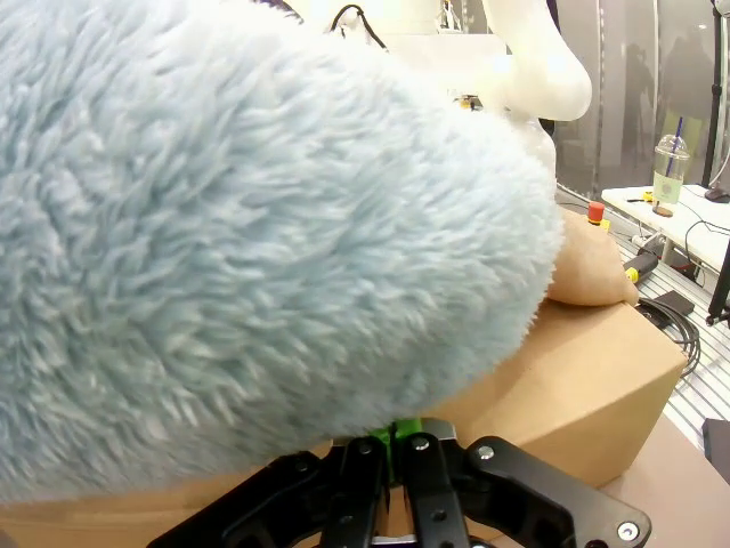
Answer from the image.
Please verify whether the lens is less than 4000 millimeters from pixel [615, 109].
yes

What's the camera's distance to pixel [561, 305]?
Pixel [561, 305] sits about 225 millimeters away.

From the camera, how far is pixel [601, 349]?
Depth: 186 millimeters.

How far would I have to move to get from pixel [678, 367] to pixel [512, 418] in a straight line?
103 millimeters

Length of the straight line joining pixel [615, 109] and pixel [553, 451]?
They're about 3388 millimeters apart.

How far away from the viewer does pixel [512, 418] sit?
It's 159 millimeters away.

